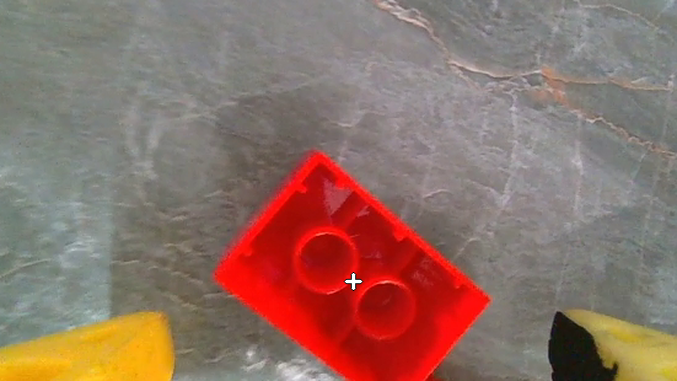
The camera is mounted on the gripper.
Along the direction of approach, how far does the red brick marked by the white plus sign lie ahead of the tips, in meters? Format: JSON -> {"value_m": 0.012}
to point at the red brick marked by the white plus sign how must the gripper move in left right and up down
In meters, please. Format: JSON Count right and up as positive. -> {"right_m": 0.000, "up_m": 0.004}
